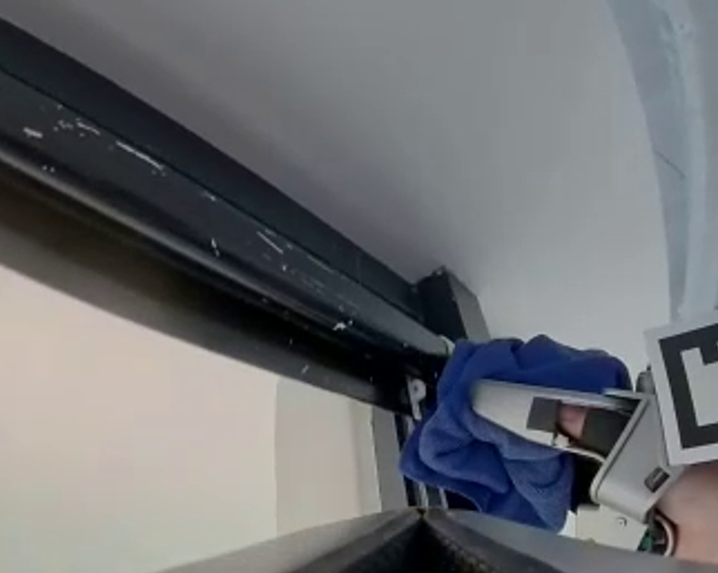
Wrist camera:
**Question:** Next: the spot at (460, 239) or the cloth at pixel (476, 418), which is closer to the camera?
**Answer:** the cloth at pixel (476, 418)

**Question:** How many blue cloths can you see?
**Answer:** I can see one blue cloth.

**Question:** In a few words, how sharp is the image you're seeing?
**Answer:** Slightly soft and blurry

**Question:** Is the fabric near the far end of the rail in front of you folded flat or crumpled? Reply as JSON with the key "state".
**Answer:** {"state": "crumpled"}

